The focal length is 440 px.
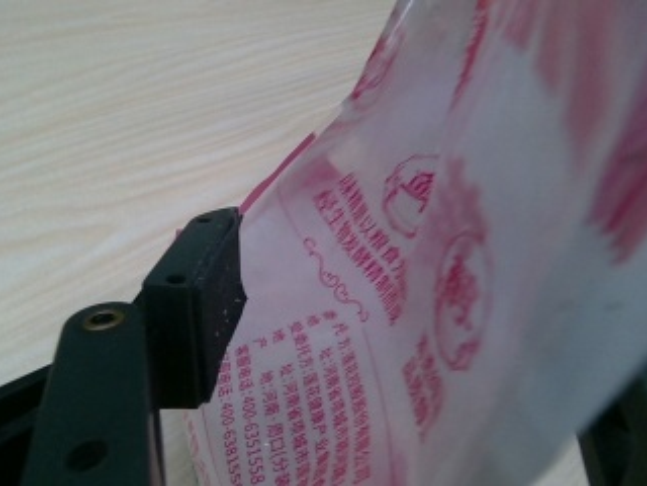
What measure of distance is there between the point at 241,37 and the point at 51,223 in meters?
0.217

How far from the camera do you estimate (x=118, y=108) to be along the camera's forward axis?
255 mm

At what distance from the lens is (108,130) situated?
24.1 centimetres

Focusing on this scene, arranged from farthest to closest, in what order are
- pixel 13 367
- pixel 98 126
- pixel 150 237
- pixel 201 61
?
pixel 201 61 → pixel 98 126 → pixel 150 237 → pixel 13 367

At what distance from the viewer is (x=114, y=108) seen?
0.833ft

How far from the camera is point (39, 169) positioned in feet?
0.700

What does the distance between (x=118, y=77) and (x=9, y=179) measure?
4.04 inches

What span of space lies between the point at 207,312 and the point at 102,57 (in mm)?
275

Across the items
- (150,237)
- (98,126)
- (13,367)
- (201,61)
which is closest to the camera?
(13,367)

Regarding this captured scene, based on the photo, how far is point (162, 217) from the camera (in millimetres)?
210

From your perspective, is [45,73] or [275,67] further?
[275,67]

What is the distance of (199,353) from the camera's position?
8.0cm

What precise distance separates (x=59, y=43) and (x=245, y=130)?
144mm

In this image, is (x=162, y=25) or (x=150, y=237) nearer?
(x=150, y=237)

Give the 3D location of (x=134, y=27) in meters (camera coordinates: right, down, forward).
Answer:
(-0.139, -0.158, 0.317)

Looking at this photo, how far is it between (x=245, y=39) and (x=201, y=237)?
11.57 inches

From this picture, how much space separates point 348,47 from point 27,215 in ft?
0.908

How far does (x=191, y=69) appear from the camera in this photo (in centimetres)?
29.6

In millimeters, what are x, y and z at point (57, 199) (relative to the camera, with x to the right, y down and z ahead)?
(-126, -21, 204)

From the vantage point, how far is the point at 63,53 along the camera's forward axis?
0.915 feet

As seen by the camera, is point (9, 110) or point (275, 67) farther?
point (275, 67)

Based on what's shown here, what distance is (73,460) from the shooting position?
0.049 meters

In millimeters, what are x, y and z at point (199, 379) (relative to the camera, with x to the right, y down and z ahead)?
(-23, 25, 81)
